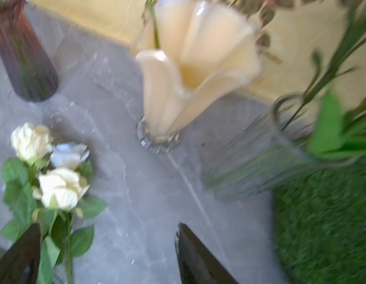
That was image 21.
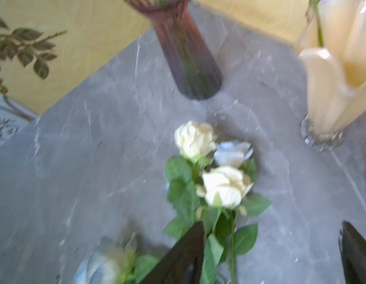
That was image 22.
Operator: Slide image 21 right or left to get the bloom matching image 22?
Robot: Right
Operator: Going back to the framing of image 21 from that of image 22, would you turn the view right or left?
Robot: Right
